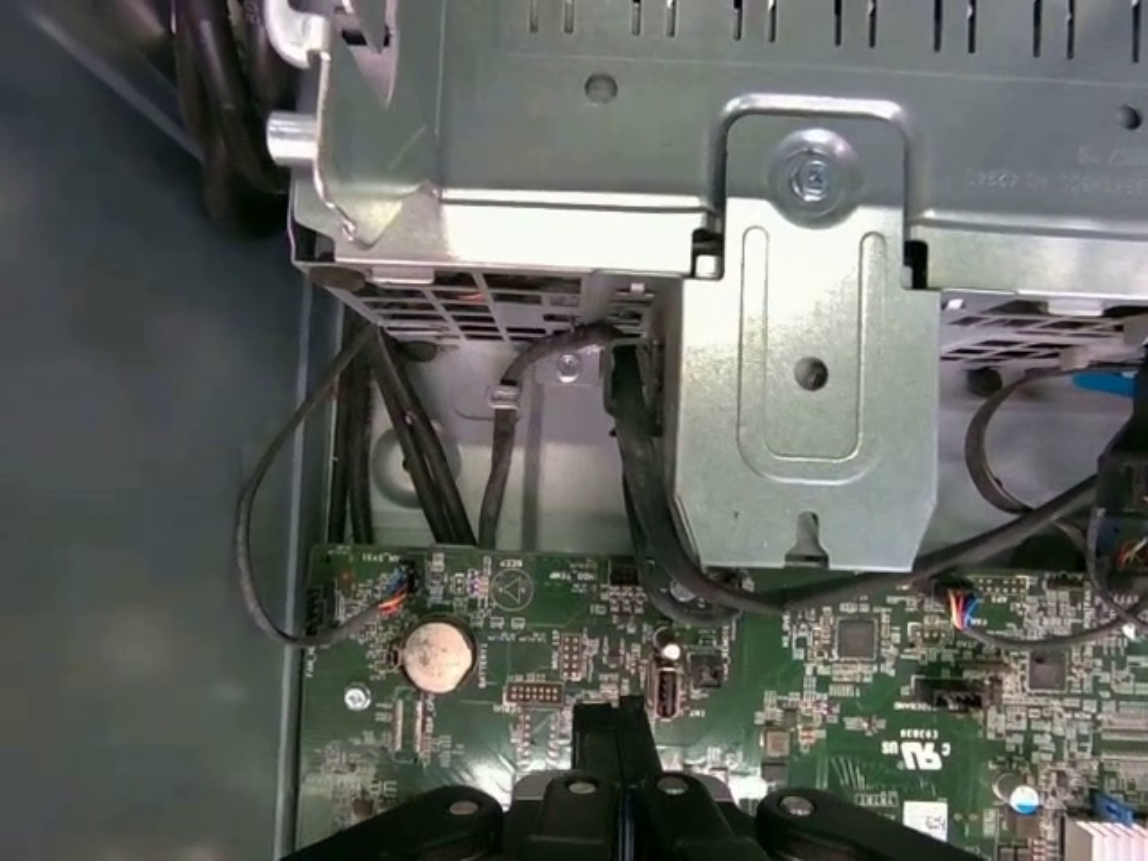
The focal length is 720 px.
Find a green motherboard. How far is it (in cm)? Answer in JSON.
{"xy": [863, 700], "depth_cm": 20.9}
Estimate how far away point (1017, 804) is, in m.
0.200
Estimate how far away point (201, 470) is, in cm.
15.0
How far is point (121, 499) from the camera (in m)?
0.122
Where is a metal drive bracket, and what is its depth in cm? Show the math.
Pixel: (799, 354)
Edge pixels: (802, 99), (802, 560)
Apparent span = 560 - 99 = 461 px
Actual span ~ 8.5 cm
Depth = focal length * actual span / apparent span = 720 * 8.5 / 461 = 13.3 cm
